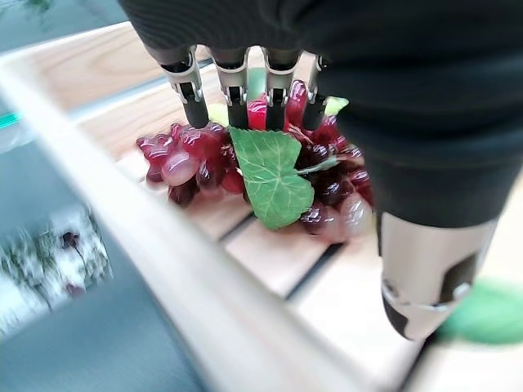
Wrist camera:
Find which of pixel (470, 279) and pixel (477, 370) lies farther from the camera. pixel (477, 370)
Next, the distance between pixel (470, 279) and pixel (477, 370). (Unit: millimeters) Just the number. 87
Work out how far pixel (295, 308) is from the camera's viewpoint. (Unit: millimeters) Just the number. 147
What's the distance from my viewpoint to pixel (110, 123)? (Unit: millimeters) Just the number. 260
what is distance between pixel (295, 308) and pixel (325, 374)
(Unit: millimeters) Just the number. 52
